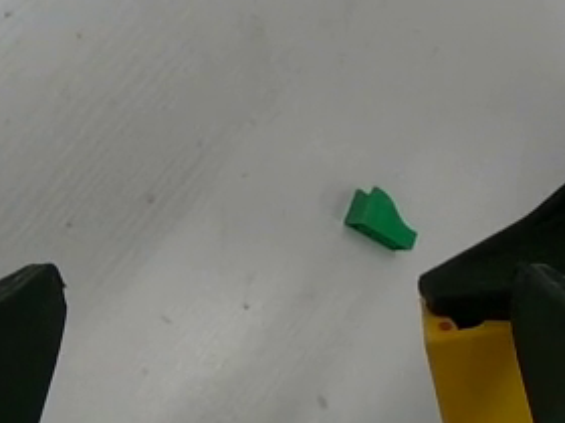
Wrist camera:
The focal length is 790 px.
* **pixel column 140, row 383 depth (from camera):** 32.4 cm
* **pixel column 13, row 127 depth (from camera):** 30.5 cm
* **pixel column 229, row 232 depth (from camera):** 34.6 cm
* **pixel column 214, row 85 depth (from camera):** 34.6 cm
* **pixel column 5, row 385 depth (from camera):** 12.9 cm
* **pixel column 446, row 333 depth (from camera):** 15.7 cm
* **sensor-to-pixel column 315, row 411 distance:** 36.3 cm
